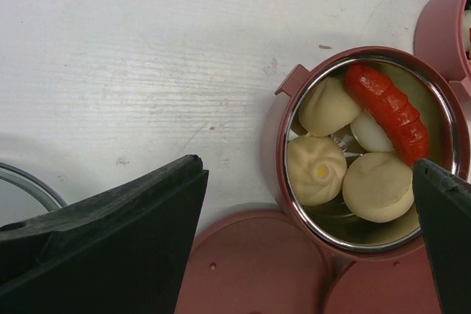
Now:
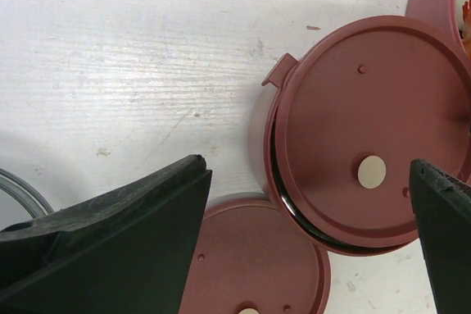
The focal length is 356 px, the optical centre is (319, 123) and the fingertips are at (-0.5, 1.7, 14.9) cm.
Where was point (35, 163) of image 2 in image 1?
[58, 170]
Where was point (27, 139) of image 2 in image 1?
[52, 147]
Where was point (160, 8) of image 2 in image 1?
[181, 26]
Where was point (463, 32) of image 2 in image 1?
[469, 53]
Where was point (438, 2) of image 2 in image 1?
[446, 24]
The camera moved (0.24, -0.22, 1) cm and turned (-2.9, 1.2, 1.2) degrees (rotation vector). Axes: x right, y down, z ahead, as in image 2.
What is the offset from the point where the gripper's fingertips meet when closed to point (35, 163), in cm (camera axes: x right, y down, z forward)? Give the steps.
In image 1: (58, 170)
Lens distortion: small
Corrected for the turn = (58, 170) rotated by (2.9, -1.2, -1.2) degrees = (49, 158)
Disparity in x = 49 − 35 = 14 px
Pixels from centre = 49 − 319 = -270 px
Depth = (focal length × move right − pixels from centre × move ahead) / disparity = (356 × 0.24 − (-270) × 1) / 14 = (85.44 − (-270)) / 14 = 355.44 / 14 = 25.4 cm
Right of the camera ≈ -20.6 cm
Down from the camera ≈ 2.9 cm
From the fingertips = (right, down, depth) − fingertips = (-20.6, 2.9, 25.4) − (-0.5, 1.7, 14.9) = (-20.1, 1.2, 10.5) cm
Between the fingers? no
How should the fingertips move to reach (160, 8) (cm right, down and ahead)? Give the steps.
In image 1: (181, 26)
Lens distortion: small
Corrected for the turn = (181, 26) rotated by (2.9, -1.2, -1.2) degrees = (168, 9)
Disparity in x = 168 − 160 = 8 px, too small to triangulate
Depth ≈ 27.1 cm
Right of the camera = (x − centre x) × depth / focal length = (160 − 319) × 27.1 / 356 = -12.1 cm
Down from the camera = (y − centre y) × depth / focal length = (8 − 123) × 27.1 / 356 = -8.8 cm
From the fingertips = (right, down, depth) − fingertips = (-12.1, -8.8, 27.1) − (-0.5, 1.7, 14.9) = (-11.6, -10.5, 12.2) cm
Between the fingers? no
